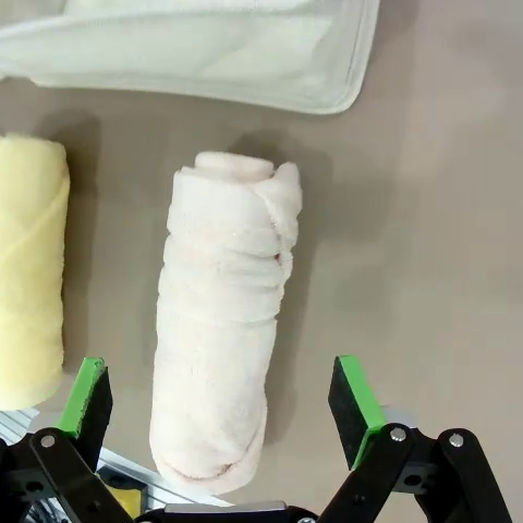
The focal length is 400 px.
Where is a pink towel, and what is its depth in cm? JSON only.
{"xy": [221, 316], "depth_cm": 20.5}
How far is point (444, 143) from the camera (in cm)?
21.3
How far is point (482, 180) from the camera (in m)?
0.209
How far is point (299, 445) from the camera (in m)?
0.274
